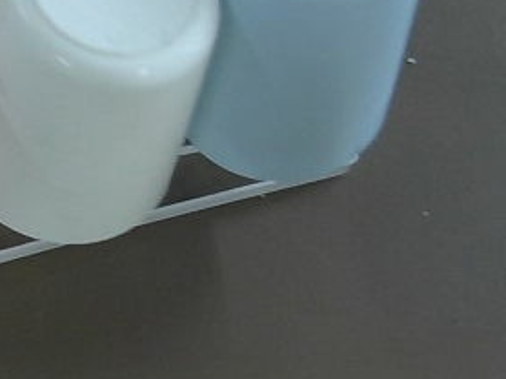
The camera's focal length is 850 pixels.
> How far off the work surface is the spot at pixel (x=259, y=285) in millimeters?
0 mm.
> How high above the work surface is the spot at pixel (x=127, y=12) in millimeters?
162 mm.
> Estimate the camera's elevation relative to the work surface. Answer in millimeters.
358 mm.
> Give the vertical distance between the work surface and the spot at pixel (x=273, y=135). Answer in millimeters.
108 mm.
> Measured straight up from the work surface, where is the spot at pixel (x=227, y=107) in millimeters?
115 mm.
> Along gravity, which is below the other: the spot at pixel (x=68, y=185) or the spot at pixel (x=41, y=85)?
The spot at pixel (x=68, y=185).
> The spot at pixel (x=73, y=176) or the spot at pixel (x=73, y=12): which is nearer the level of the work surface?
The spot at pixel (x=73, y=176).
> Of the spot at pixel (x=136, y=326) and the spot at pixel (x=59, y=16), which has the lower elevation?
The spot at pixel (x=136, y=326).
